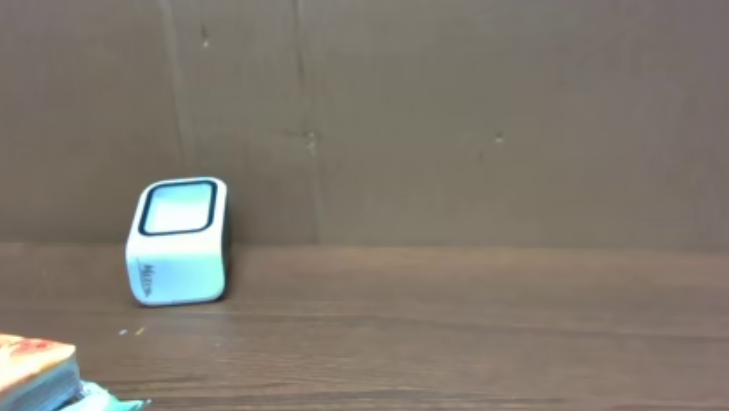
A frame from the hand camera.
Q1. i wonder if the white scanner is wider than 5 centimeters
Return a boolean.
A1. true

